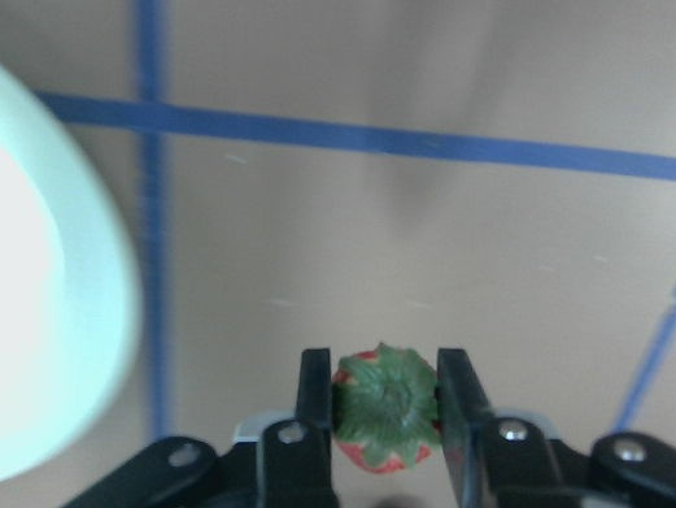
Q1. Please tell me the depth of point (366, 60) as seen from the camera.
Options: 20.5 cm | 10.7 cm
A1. 20.5 cm

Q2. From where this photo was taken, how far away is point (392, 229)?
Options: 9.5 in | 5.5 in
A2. 9.5 in

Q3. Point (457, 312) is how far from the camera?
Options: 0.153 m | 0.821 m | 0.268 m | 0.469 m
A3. 0.268 m

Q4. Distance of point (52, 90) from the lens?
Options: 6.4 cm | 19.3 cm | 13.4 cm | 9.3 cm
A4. 19.3 cm

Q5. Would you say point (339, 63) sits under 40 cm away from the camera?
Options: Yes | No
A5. Yes

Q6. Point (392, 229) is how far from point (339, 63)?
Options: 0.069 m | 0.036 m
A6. 0.069 m

